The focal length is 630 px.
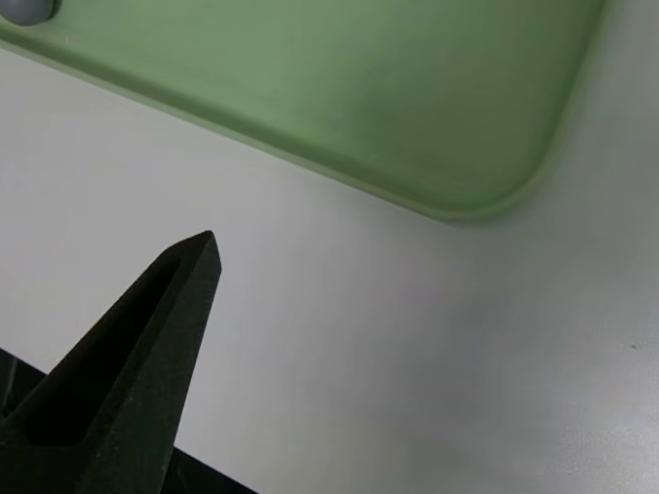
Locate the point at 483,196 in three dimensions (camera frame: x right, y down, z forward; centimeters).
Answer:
(5.4, -1.8, 21.8)

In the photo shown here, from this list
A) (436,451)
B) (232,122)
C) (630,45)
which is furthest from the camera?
(232,122)

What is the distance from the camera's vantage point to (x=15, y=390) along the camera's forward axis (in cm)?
49.7

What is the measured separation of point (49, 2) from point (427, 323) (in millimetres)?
203

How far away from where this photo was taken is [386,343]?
23.9cm

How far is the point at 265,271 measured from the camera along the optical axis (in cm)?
25.9

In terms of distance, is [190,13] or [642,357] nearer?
[642,357]

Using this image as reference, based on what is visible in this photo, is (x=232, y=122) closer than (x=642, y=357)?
No

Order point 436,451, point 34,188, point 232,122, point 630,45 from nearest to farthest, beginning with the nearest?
point 630,45 → point 436,451 → point 232,122 → point 34,188

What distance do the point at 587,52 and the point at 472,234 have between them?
71 millimetres

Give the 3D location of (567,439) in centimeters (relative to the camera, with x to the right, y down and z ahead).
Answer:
(8.4, 6.8, 21.3)

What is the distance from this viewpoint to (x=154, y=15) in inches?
10.53

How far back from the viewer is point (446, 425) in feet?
0.760

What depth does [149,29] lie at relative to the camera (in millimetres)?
269

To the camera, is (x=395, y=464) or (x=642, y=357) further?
(x=395, y=464)

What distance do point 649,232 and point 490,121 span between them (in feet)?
0.212

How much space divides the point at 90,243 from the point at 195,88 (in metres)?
0.088

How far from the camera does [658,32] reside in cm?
19.0

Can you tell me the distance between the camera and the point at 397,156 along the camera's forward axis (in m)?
0.230

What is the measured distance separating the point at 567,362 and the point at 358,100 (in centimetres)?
12.0

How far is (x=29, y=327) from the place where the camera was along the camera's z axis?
0.317 metres

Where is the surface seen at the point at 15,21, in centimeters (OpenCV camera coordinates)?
(-12.9, -9.3, 28.3)

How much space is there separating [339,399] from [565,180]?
12.0cm
